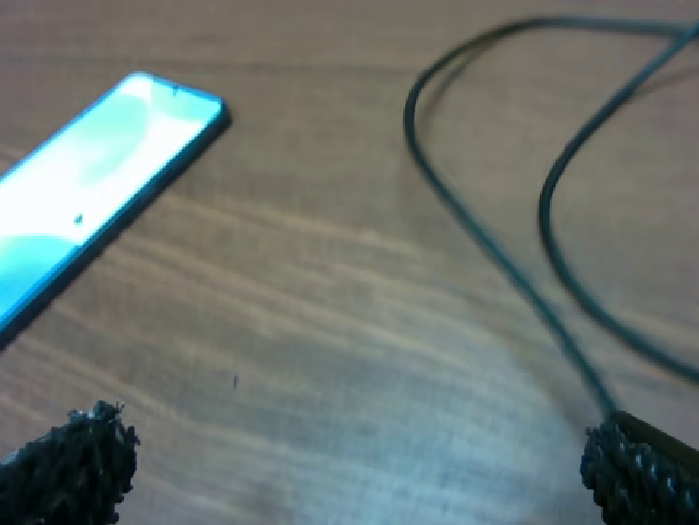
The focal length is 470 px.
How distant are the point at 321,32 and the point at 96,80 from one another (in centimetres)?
13.8

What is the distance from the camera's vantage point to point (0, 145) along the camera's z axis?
0.265m

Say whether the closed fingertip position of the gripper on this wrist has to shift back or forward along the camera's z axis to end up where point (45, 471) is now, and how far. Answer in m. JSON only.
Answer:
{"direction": "back", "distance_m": 0.024}

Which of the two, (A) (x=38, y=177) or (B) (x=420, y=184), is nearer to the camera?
(B) (x=420, y=184)

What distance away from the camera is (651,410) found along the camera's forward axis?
0.146 meters

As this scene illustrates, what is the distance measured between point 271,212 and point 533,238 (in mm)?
113

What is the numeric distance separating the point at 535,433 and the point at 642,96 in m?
0.179

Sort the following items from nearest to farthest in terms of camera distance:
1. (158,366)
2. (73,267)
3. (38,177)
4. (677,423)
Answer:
(677,423), (158,366), (73,267), (38,177)

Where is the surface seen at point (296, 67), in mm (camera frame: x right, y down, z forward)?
(-30, -112, 273)

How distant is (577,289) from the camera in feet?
0.559

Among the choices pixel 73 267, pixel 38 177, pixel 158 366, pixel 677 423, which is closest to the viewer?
pixel 677 423

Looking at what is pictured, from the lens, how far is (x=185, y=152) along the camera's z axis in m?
0.230

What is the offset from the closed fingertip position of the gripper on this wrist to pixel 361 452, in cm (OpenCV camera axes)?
(0.0, 2.6, 5.6)

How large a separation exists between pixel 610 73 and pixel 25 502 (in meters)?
0.282

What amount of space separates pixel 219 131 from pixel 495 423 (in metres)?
0.191

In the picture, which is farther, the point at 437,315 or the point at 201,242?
the point at 201,242

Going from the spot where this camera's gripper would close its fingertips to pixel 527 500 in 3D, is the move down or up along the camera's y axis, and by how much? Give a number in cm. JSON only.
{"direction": "down", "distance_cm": 3.6}

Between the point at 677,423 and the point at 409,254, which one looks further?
the point at 409,254

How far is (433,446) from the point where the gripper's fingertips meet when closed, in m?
0.064

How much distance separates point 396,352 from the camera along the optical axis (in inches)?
6.63

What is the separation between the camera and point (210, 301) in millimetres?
190

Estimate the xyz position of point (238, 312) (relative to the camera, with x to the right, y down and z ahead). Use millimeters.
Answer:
(-43, 20, 186)

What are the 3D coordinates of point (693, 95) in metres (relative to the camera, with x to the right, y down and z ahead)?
(0.169, -0.082, 0.222)

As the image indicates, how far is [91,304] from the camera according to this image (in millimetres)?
198

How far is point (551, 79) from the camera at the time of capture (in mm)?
241

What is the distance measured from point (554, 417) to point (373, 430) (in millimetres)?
58

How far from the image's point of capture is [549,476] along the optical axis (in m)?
0.140
